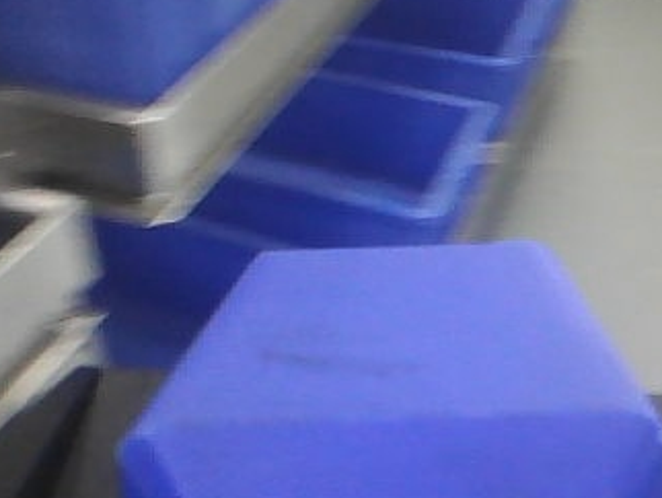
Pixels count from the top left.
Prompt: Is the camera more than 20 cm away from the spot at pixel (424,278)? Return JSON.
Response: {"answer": false}

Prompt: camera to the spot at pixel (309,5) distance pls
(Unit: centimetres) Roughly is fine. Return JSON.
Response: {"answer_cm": 105}

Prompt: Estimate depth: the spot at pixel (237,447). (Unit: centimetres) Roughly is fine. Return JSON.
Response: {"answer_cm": 8}

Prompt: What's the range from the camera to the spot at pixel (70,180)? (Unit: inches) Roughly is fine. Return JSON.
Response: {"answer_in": 34}

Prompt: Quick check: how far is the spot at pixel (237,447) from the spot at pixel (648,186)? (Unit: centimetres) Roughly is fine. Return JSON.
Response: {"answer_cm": 213}

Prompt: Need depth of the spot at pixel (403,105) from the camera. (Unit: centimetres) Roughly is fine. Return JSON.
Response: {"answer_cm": 162}

